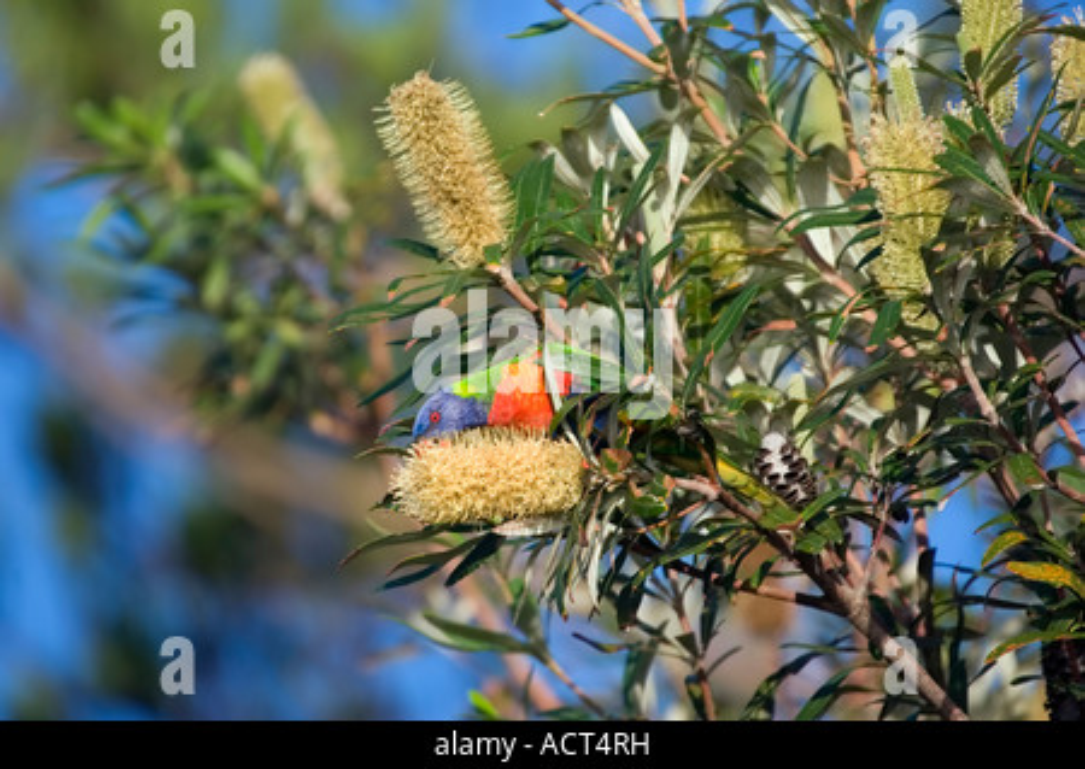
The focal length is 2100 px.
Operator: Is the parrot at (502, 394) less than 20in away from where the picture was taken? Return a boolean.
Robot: false
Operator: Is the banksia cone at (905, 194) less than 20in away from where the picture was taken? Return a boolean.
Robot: false
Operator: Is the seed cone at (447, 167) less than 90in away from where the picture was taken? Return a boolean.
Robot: true
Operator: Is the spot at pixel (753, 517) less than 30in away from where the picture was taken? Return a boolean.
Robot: false
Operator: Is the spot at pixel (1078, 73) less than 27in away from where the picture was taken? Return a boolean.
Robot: false
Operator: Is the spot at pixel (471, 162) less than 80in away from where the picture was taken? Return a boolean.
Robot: true
